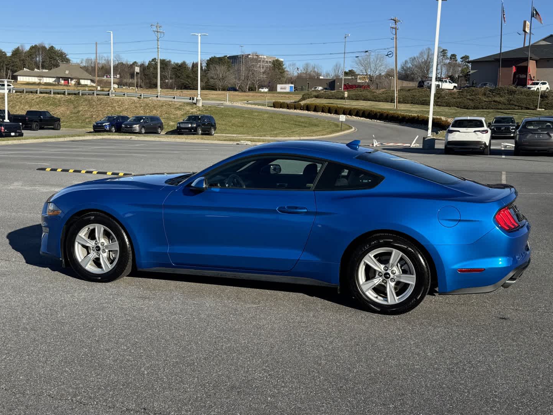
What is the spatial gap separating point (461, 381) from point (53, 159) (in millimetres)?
19435

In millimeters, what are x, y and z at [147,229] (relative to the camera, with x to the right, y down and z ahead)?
(-1262, 213, 5956)

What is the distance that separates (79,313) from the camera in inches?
212

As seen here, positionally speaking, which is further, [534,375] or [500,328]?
[500,328]

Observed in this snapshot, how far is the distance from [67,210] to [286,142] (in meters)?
2.36

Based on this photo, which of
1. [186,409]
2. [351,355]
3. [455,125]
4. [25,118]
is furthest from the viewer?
[25,118]

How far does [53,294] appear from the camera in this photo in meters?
5.91

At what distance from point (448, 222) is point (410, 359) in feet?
4.38

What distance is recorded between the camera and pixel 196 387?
13.0 ft

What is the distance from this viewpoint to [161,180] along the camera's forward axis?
6407 mm

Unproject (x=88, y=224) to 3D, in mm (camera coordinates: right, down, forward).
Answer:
(-1910, 170, 6184)

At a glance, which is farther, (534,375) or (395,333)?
(395,333)

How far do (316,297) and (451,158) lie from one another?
20313 mm

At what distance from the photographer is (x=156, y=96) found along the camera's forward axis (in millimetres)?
76820

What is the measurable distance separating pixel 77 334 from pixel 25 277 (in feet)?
6.46

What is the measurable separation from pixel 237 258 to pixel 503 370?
2.55 metres

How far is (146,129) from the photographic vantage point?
46.8 metres

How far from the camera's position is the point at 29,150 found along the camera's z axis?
2598 centimetres

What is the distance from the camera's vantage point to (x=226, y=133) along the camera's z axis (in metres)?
53.4

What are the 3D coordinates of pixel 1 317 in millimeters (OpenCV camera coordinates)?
(-2354, 943, 5219)

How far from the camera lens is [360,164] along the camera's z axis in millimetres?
5605

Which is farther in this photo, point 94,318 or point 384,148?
point 384,148

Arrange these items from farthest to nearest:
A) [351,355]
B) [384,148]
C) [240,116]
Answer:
[240,116] → [384,148] → [351,355]
